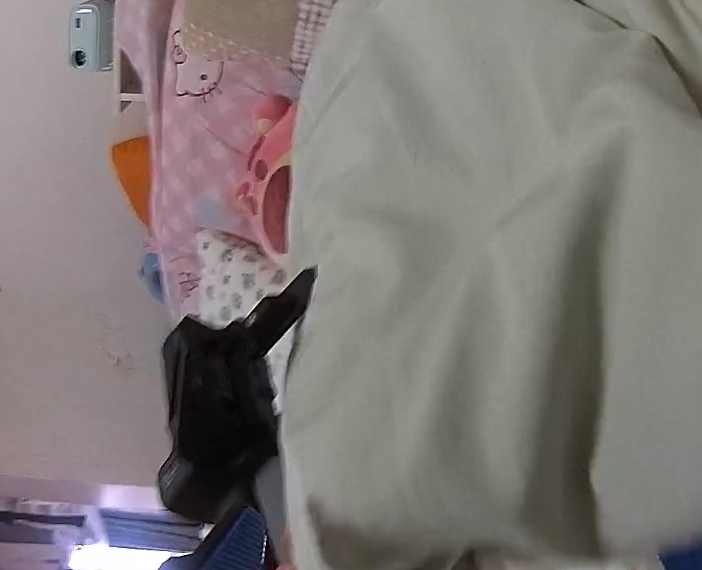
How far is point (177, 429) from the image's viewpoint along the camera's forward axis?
24.5 cm

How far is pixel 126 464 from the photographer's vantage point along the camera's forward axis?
1.790m

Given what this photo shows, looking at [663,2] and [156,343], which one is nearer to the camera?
[663,2]

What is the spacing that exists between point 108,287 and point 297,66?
49.24 inches

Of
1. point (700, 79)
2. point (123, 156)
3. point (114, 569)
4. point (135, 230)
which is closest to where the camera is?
point (700, 79)

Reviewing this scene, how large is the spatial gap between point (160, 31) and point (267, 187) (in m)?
0.463

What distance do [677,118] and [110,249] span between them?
1.698 meters

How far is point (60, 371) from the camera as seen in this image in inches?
75.71

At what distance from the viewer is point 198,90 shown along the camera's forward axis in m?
0.884

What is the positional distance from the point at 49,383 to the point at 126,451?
0.524 metres

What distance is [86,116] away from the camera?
119.0 centimetres

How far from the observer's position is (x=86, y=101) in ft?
3.796

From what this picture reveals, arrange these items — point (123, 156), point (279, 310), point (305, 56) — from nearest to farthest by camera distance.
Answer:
1. point (279, 310)
2. point (305, 56)
3. point (123, 156)

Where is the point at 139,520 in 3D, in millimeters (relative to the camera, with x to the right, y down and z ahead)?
(-1583, 1542, 2904)

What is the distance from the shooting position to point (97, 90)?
1141 millimetres

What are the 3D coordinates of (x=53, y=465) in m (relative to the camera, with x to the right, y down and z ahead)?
(-1.339, 0.683, 1.707)

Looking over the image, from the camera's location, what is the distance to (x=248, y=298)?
3.314 feet

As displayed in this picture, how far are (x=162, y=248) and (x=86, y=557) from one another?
248.1 cm

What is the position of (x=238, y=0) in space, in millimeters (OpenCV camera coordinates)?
(-187, -418, 614)

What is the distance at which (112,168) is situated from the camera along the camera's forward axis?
1.266 metres

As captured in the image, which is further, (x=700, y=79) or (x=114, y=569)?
(x=114, y=569)

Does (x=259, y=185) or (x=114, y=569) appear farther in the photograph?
(x=114, y=569)
